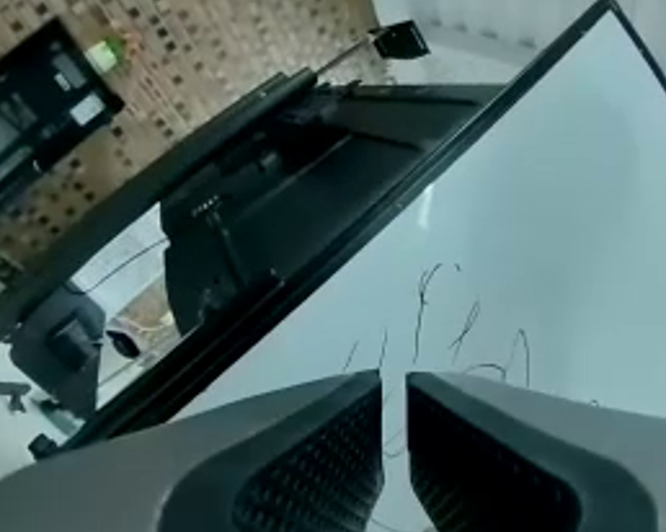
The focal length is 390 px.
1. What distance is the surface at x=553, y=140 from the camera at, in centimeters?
Approx. 35.5cm.
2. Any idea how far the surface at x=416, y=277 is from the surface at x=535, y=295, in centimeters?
Approx. 13.1cm.
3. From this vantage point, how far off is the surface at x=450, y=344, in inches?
Approx. 13.6in.
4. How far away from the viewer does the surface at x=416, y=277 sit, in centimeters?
Approx. 33.7cm.
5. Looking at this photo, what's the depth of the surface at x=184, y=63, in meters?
Approx. 1.568m.
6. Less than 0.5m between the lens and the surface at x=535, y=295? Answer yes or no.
Yes.
